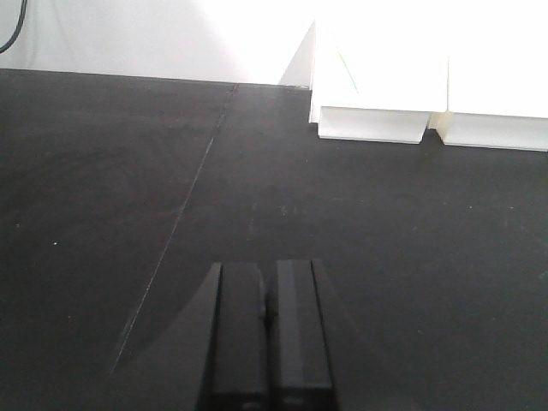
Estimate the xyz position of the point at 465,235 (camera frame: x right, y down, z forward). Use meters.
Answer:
(0.183, 0.046, 0.391)

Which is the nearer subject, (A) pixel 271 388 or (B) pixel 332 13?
(A) pixel 271 388

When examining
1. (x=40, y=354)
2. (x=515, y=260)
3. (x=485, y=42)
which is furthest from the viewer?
(x=485, y=42)

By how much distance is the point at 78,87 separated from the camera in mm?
654

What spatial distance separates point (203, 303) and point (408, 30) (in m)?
0.66

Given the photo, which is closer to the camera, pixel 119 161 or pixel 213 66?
pixel 119 161

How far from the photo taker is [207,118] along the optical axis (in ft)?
1.93

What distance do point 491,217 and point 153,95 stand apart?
0.48 metres

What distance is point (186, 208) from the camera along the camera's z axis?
0.41 m

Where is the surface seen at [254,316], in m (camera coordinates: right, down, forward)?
(-0.002, 0.028, 0.091)

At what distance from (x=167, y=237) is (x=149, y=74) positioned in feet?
1.47

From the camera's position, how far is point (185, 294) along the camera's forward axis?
1.035 ft

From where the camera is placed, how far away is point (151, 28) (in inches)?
27.27

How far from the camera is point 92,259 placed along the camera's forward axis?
0.34 m

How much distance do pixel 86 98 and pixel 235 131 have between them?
0.24m

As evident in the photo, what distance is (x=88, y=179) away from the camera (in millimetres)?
441

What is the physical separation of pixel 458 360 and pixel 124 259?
25.5cm

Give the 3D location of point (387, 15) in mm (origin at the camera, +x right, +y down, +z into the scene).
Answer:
(185, -260, 653)

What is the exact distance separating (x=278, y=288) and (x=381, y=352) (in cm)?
22.7

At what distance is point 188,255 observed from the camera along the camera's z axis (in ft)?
1.15

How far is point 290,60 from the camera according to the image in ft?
2.30

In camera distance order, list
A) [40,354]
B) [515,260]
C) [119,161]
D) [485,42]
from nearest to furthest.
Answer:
[40,354], [515,260], [119,161], [485,42]

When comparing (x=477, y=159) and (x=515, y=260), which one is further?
(x=477, y=159)
